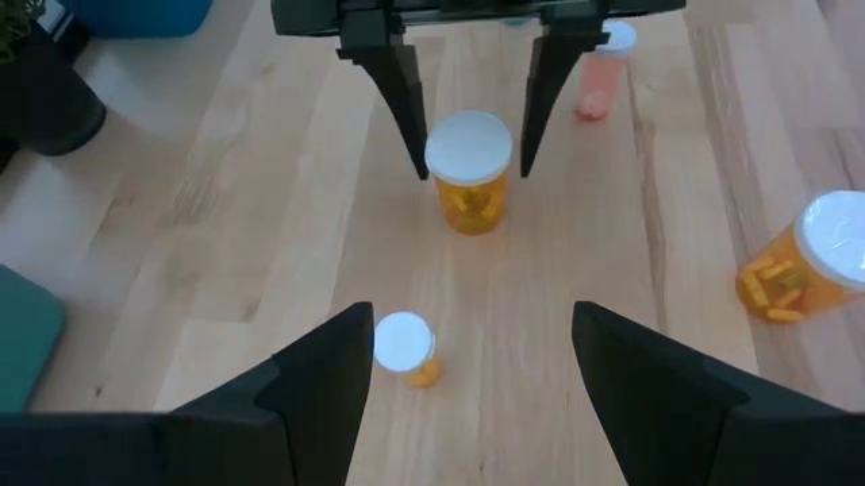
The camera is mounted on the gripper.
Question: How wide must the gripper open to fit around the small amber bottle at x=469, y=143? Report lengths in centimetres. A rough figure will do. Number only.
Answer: 4

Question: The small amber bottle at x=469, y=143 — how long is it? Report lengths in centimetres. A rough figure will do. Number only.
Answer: 7

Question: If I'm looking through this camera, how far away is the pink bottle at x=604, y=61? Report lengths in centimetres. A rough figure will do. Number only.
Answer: 26

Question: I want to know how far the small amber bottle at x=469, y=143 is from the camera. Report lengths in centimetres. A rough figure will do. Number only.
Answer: 22

